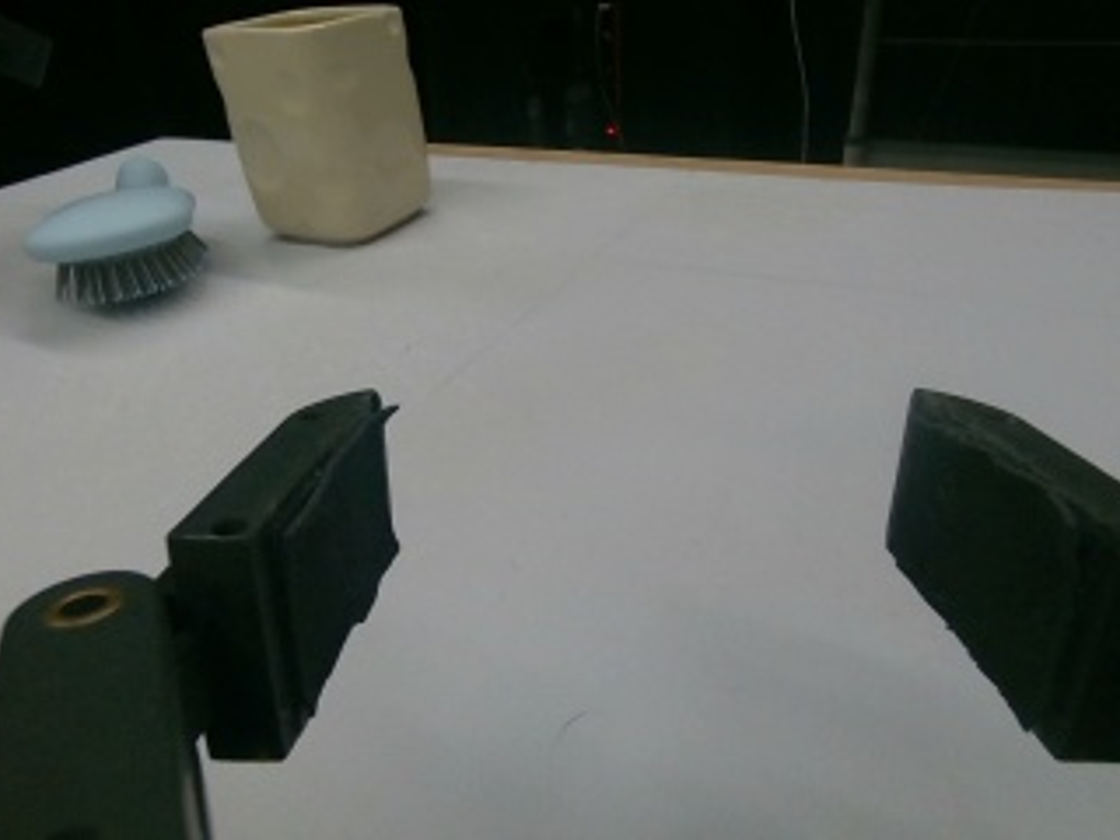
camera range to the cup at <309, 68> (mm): 354
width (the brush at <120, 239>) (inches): 2
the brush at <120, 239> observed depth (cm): 33
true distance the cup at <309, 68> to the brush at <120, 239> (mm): 116
